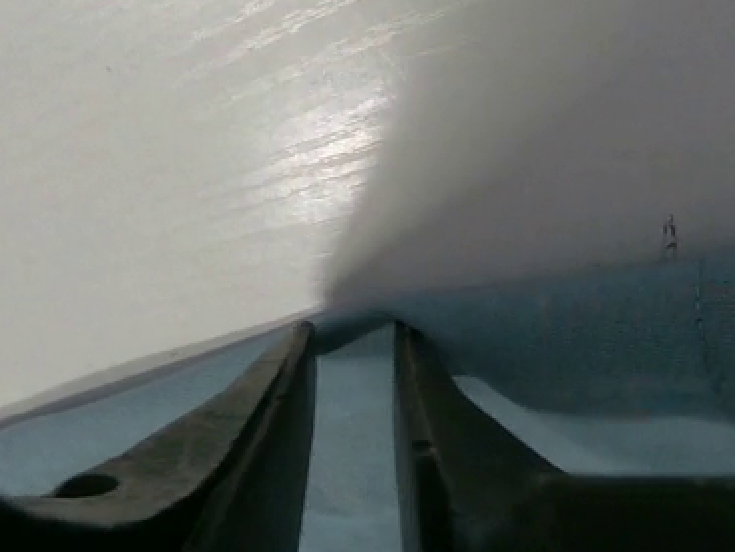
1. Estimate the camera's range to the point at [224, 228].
~148 millimeters
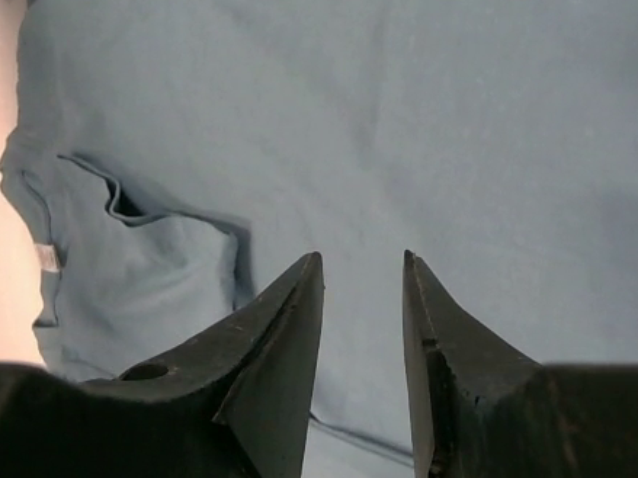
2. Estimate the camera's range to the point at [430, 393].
~64 millimeters
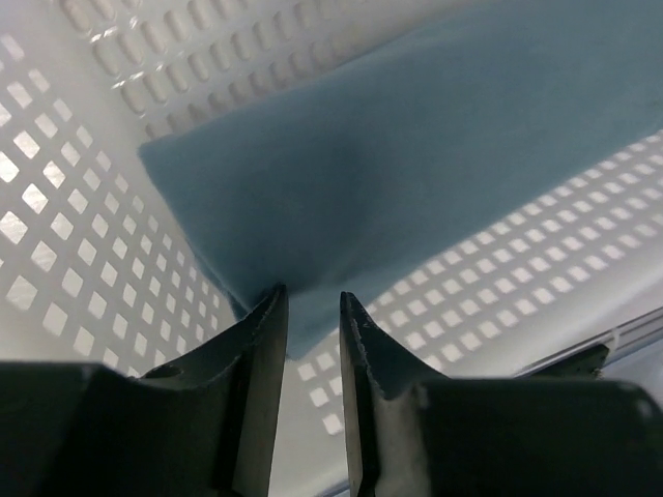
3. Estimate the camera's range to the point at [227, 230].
~130 millimeters
